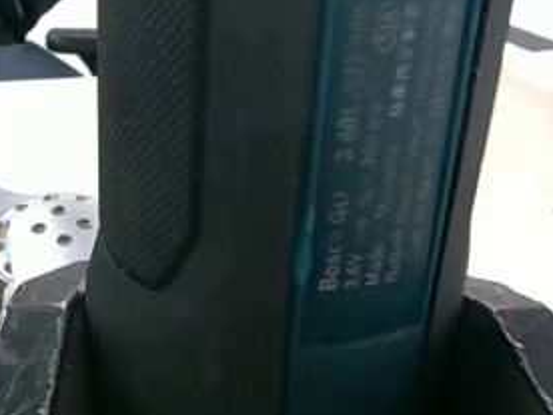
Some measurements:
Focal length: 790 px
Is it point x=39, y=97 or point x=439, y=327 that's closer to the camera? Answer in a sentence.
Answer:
Of point x=39, y=97 and point x=439, y=327, the lower depth value goes to point x=439, y=327.
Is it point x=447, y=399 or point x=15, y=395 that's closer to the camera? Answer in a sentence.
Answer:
Of point x=447, y=399 and point x=15, y=395, the lower depth value goes to point x=15, y=395.
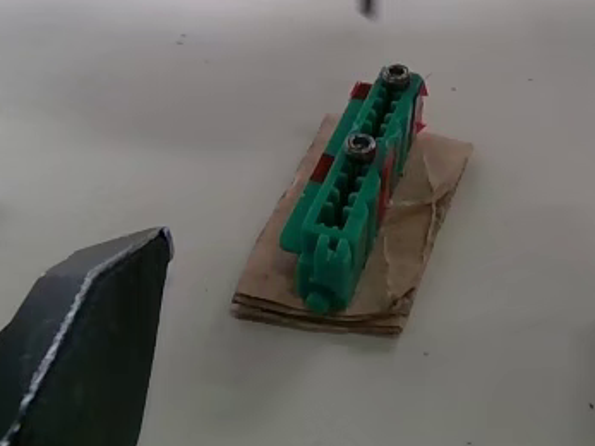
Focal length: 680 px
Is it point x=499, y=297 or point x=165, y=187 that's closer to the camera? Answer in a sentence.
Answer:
Of point x=499, y=297 and point x=165, y=187, the lower depth value goes to point x=499, y=297.
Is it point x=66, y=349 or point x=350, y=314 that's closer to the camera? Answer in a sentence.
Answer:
Of point x=66, y=349 and point x=350, y=314, the lower depth value goes to point x=66, y=349.
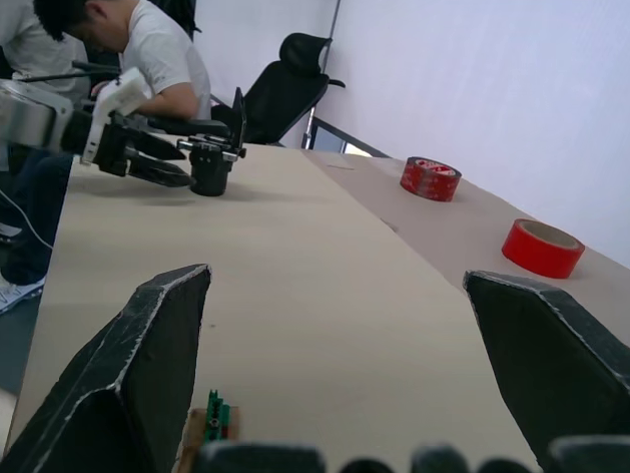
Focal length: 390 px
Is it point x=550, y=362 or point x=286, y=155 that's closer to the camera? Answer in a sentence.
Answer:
Of point x=550, y=362 and point x=286, y=155, the lower depth value goes to point x=550, y=362.
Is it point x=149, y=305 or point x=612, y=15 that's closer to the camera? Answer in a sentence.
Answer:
Of point x=149, y=305 and point x=612, y=15, the lower depth value goes to point x=149, y=305.
